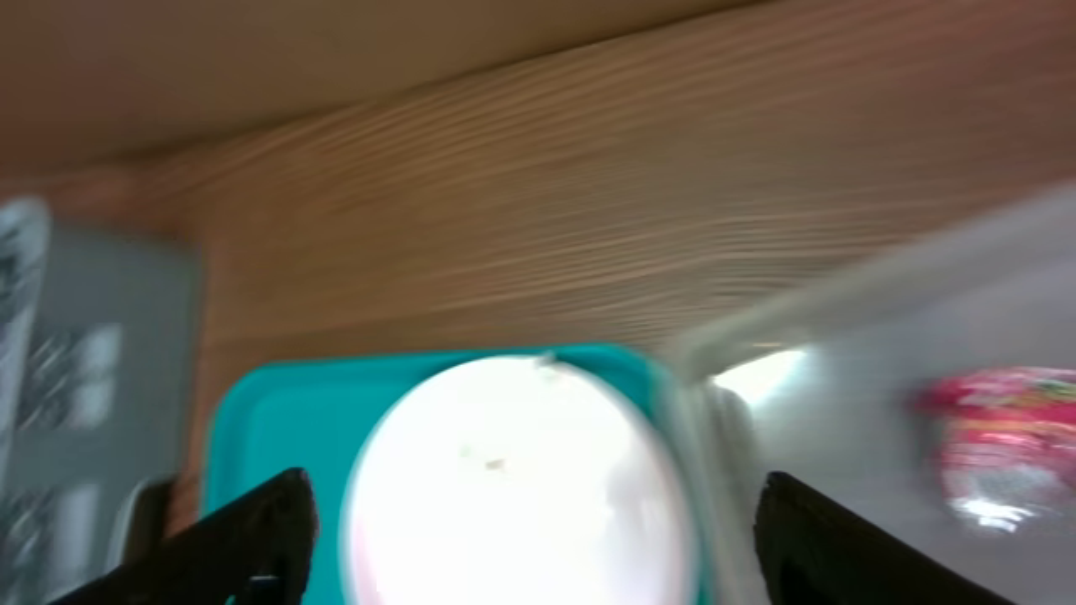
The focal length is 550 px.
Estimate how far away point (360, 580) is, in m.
0.294
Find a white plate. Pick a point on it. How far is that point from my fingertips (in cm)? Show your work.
Where the fingertips would meet: pixel (532, 500), depth ≈ 9.5 cm
White plate: pixel (513, 503), depth ≈ 29.2 cm
Forward = object depth - fingertip depth = 29.2 - 9.5 = 19.7 cm
Right of the fingertips ≈ -1.0 cm
Down from the fingertips ≈ 7.4 cm
Straight-line distance = √(forward² + right² + down²) = √(19.7² + (-1.0)² + 7.4²) = 21.1 cm
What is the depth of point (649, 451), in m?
0.264
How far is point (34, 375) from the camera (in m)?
0.305
